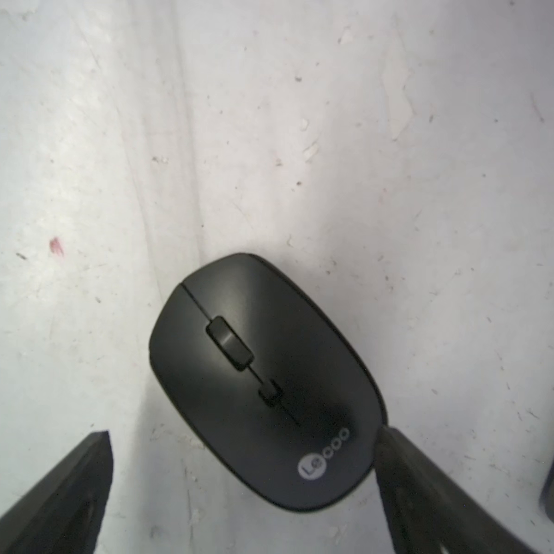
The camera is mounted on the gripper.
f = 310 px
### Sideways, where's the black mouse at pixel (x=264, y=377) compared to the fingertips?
Best guess: 0.8 centimetres to the right.

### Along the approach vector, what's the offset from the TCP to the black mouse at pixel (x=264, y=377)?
About 1.5 centimetres along the axis.

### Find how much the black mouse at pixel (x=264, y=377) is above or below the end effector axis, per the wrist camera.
That's 1.2 centimetres up, gripper frame.

